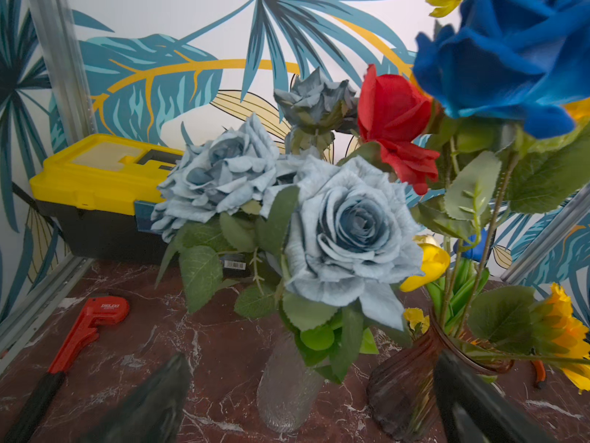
Question: distance gripper fingertips→the red pipe wrench at (83, 325)? (in centimeters) Leave out the unit.
Answer: 44.4

